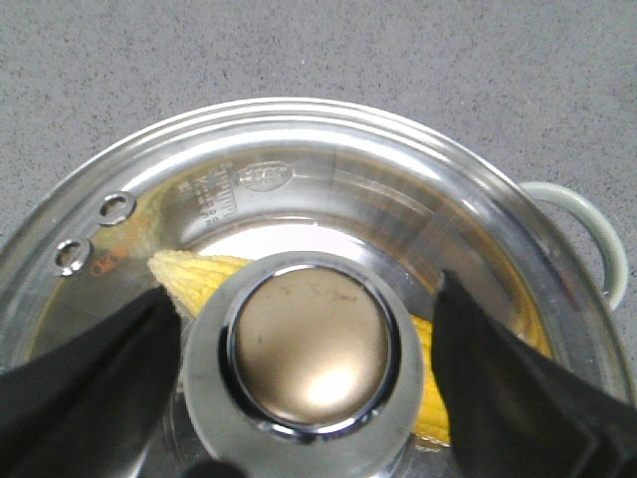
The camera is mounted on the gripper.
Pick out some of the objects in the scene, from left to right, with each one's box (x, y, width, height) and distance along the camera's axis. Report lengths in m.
- stainless steel pot: [0, 99, 634, 378], 0.227 m
- yellow corn cob: [148, 251, 302, 194], 0.243 m

